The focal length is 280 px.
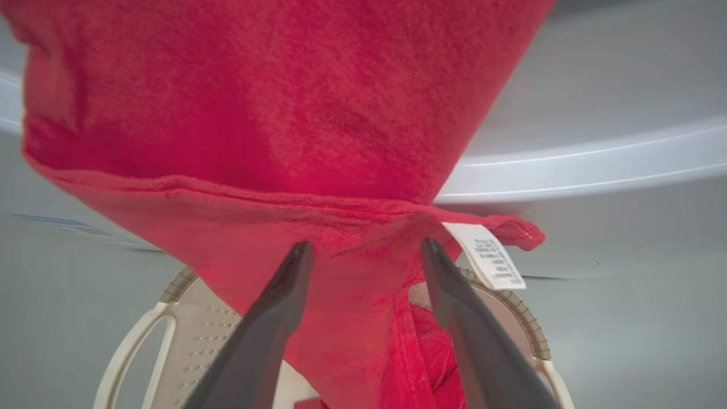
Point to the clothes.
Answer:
(284, 114)

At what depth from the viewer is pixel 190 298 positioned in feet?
0.722

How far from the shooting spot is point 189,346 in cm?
23.0
